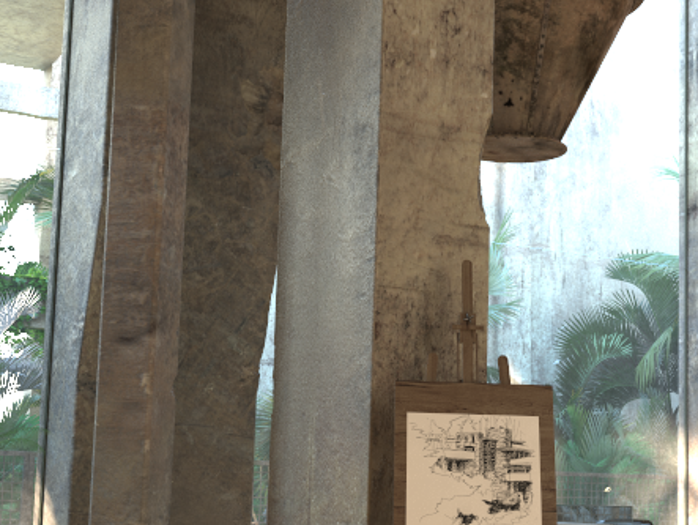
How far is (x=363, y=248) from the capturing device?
6468 millimetres

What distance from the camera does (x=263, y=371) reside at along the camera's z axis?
47485 millimetres

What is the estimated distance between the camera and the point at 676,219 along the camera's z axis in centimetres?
6009

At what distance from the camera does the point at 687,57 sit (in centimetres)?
1504

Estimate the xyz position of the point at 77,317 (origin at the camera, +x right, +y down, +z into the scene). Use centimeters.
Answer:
(-187, 39, 969)

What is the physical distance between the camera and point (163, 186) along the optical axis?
7445mm

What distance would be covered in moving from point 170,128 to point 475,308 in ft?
6.79

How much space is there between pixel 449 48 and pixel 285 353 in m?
1.75

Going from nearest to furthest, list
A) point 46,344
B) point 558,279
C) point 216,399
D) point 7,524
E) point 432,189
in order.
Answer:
point 432,189 < point 216,399 < point 46,344 < point 7,524 < point 558,279

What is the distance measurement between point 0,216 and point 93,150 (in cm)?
3963

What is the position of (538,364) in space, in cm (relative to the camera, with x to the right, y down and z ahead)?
(752, 407, 5461)

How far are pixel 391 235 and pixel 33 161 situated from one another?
18.5 m

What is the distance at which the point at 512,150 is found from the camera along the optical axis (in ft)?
34.6

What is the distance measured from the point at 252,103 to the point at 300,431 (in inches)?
152

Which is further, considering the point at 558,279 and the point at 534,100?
the point at 558,279

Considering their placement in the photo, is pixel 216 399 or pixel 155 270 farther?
pixel 216 399

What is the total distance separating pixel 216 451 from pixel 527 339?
45.0 metres

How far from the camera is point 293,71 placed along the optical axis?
739cm

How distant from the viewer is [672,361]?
181 ft

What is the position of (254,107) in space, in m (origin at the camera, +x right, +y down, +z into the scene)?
(-0.68, -1.12, 10.16)

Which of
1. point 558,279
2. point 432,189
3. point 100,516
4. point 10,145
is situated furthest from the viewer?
point 558,279

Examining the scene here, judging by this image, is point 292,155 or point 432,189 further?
point 292,155

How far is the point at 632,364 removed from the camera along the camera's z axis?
55.2 m
